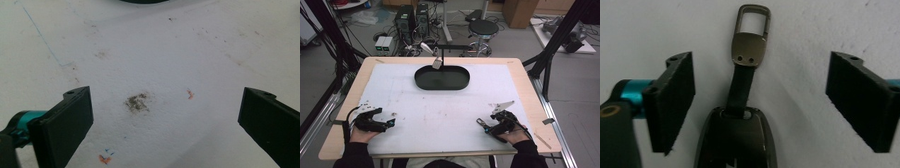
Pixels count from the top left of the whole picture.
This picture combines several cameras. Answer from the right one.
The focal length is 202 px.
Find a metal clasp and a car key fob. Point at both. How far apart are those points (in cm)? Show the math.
Metal clasp: at (752, 31), depth: about 12.8 cm
Car key fob: at (740, 130), depth: about 9.9 cm
Difference in the image plane: about 5.3 cm
Depth difference = 12.8 - 9.9 = 2.9 cm
Straight-line distance = sqrt(difference in the image plane^2 + depth difference^2) = sqrt(5.3^2 + 2.9^2) = 6.0 cm
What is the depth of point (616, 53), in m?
0.131
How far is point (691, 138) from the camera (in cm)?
11.6
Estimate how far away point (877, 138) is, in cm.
6.6
